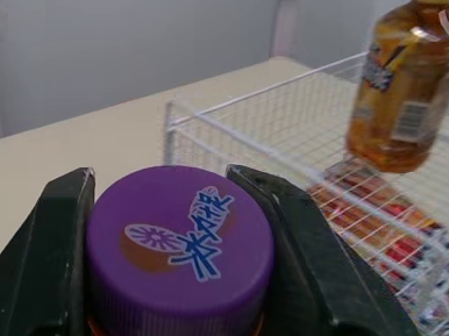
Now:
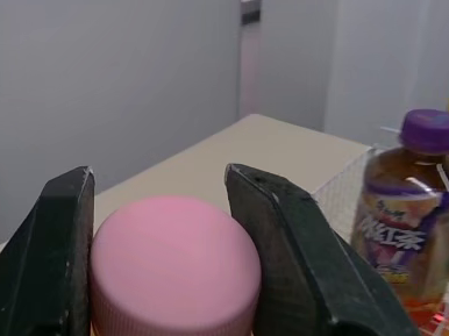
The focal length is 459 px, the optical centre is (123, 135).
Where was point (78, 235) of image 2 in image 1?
on the gripper
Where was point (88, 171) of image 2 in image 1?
on the gripper
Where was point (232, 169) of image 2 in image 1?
on the gripper
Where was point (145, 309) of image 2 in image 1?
moved
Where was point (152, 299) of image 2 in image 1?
moved
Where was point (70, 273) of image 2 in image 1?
on the gripper
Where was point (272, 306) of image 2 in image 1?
on the gripper
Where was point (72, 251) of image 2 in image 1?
on the gripper
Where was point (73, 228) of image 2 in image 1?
on the gripper
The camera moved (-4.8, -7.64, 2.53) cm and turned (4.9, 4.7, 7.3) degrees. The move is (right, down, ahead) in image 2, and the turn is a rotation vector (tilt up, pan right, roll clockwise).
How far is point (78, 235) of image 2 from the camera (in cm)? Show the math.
Same point in image 1: it moves with the camera, so can't triangulate
Estimated depth ≈ 7.2 cm
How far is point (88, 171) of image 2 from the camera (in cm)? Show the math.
Same point in image 1: it moves with the camera, so can't triangulate
Estimated depth ≈ 9.2 cm
